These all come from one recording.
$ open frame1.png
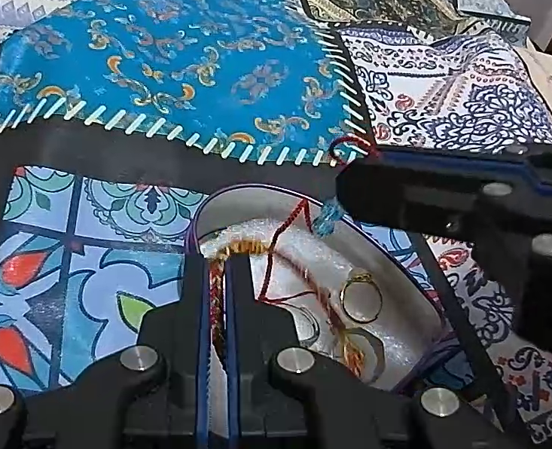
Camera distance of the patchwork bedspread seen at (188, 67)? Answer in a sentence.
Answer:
The camera's distance to the patchwork bedspread seen at (188, 67) comes out to 26.3cm.
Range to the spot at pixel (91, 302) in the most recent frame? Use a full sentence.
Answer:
The estimated depth of the spot at pixel (91, 302) in the most recent frame from the camera is 16.6cm.
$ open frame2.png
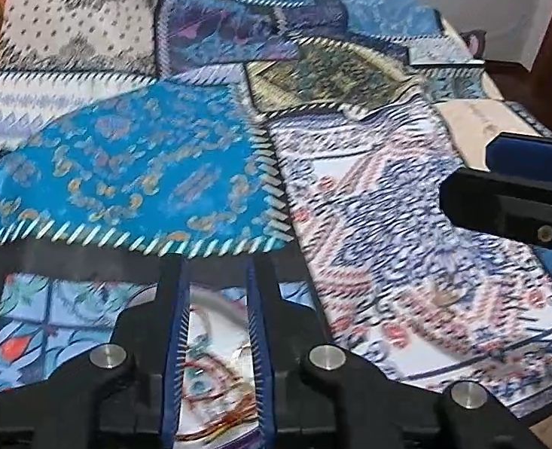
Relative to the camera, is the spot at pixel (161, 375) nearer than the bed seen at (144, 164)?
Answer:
yes
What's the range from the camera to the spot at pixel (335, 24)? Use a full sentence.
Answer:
The distance from the camera to the spot at pixel (335, 24) is 72.0cm.
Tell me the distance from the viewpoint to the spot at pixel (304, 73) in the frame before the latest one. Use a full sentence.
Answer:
Relative to the camera, the spot at pixel (304, 73) in the frame before the latest one sits at a depth of 28.2cm.
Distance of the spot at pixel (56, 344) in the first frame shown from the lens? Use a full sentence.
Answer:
The spot at pixel (56, 344) in the first frame shown has a depth from the camera of 15.3cm.
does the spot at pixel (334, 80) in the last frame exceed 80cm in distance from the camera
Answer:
no
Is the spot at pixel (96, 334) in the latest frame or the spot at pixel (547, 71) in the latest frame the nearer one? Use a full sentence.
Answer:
In the comparison between the spot at pixel (96, 334) in the latest frame and the spot at pixel (547, 71) in the latest frame, the closer to the camera is the spot at pixel (96, 334) in the latest frame.
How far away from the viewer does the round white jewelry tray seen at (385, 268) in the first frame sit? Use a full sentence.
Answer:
The picture puts the round white jewelry tray seen at (385, 268) in the first frame at a depth of 17.4cm.
